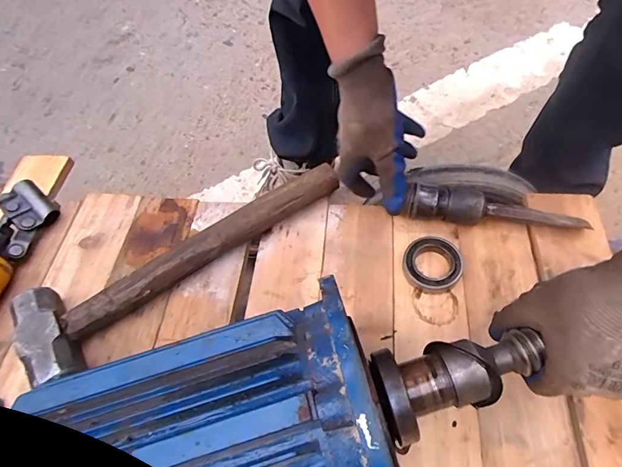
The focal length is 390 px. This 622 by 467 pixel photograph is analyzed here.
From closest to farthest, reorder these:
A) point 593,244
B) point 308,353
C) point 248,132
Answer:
point 308,353 → point 593,244 → point 248,132

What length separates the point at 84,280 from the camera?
499 millimetres

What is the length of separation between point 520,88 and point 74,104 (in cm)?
112.1

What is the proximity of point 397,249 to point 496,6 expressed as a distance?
3.157 feet

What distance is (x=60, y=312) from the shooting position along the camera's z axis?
454 millimetres

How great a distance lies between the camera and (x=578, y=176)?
56.1 centimetres

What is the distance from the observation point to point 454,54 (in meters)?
0.988

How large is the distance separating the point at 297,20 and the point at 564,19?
0.929 metres

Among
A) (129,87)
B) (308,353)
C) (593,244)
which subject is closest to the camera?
(308,353)

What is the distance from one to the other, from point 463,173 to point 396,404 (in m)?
0.329

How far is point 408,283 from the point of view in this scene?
1.446ft

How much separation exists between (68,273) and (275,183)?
0.354 metres

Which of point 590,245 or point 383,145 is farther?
point 590,245

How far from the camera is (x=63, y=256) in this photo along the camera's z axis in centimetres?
52.3

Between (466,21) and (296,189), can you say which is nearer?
(296,189)

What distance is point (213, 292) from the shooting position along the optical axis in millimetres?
468

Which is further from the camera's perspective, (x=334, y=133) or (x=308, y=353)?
(x=334, y=133)

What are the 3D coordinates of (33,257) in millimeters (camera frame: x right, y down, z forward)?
(-346, 31, 521)

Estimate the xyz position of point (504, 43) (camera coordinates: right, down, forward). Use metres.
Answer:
(0.512, -0.500, 0.998)

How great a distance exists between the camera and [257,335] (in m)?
0.279

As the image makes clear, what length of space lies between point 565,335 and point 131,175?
915 millimetres

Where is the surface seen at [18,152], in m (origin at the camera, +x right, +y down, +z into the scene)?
(-0.735, -0.205, 1.050)

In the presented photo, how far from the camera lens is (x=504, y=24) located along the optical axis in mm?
1021
